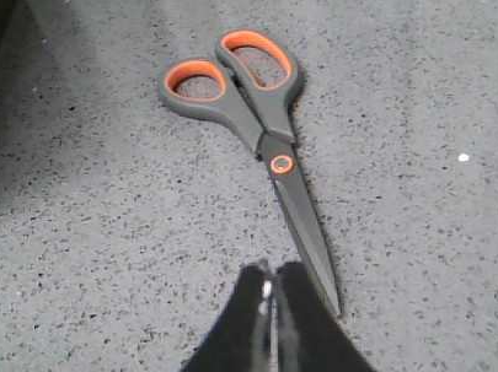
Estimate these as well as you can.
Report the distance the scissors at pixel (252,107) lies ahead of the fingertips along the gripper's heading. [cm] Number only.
21.6
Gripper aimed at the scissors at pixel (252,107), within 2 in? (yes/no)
yes
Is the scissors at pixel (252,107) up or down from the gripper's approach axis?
down
